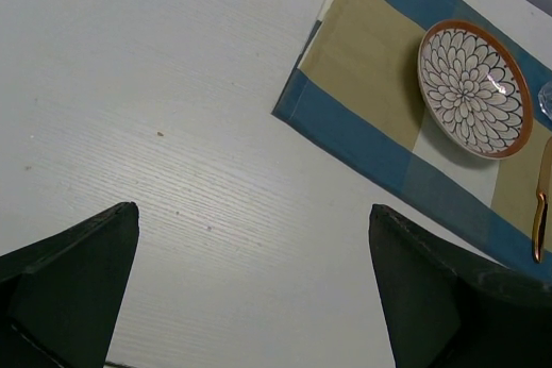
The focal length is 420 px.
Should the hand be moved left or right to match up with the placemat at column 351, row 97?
right
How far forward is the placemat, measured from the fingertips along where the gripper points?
31.0 cm
